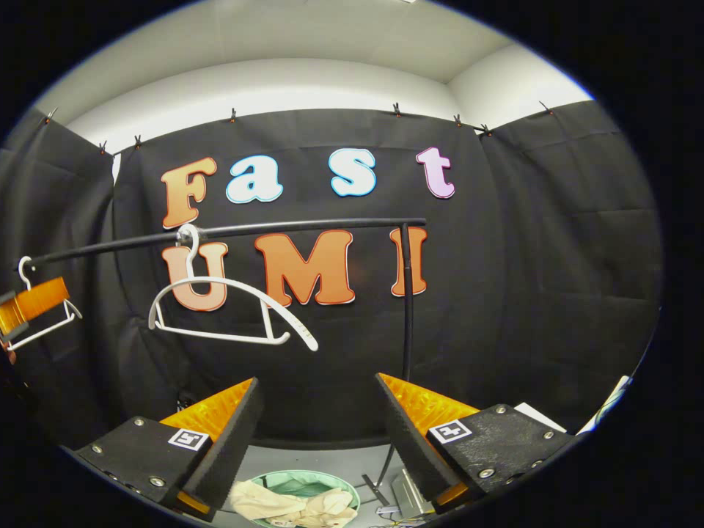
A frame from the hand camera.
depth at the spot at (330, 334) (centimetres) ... 94.1
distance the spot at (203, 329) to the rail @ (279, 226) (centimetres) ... 80.8
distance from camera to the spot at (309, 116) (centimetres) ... 93.4
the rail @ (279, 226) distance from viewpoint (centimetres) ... 37.8
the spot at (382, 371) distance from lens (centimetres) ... 98.9
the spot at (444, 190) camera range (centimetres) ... 103.6
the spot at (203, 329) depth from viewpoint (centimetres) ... 84.1
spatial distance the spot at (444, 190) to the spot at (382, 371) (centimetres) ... 101.8
